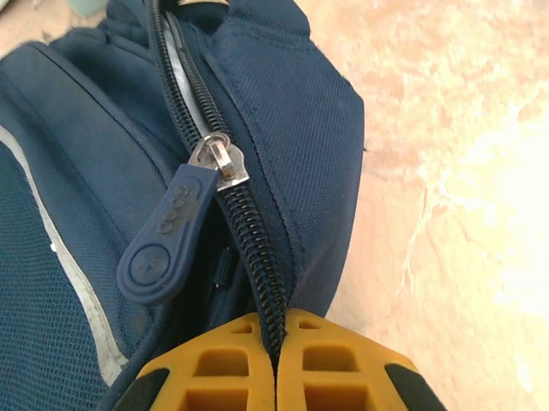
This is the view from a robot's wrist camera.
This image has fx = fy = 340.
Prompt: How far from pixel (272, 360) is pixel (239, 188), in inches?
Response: 1.8 inches.

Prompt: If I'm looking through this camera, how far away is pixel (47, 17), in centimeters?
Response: 36.4 centimeters.

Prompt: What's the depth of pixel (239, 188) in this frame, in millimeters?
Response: 94 millimeters.

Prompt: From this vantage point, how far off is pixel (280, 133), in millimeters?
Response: 118 millimeters.

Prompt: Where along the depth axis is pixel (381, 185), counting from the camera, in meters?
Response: 0.172 meters.

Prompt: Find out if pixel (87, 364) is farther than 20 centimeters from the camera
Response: No.

